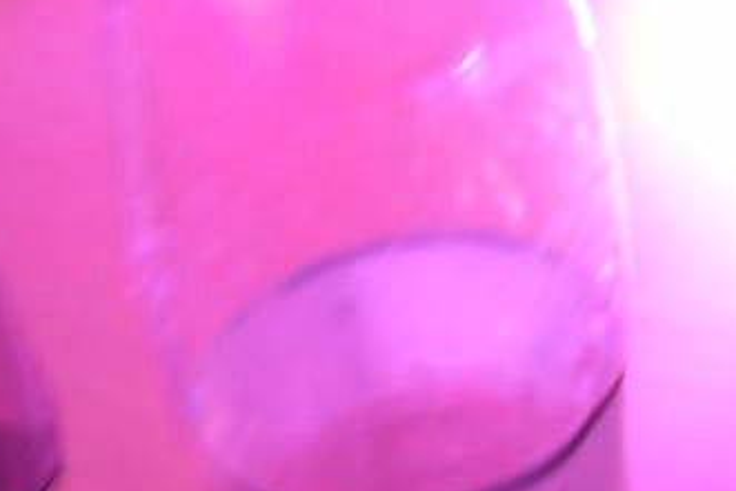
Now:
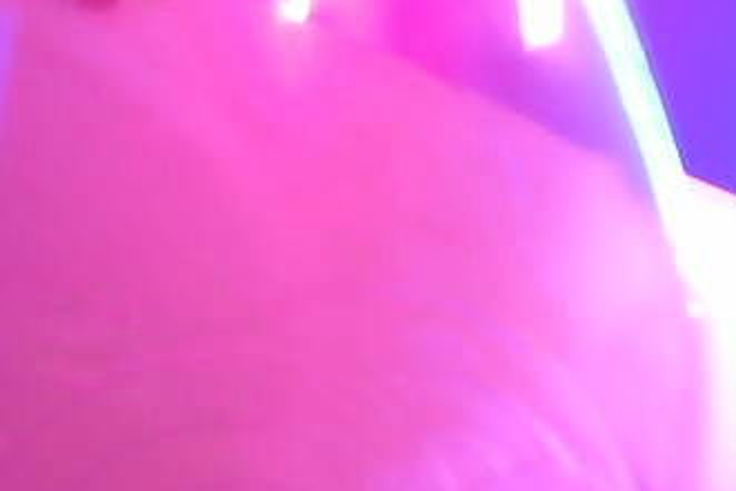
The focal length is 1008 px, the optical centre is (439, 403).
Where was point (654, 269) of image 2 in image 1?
out of view
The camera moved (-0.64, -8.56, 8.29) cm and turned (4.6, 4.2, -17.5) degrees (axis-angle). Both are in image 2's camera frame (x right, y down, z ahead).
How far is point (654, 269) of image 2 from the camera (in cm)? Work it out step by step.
In image 1: out of view, so can't triangulate
Depth by eye ≈ 51.9 cm
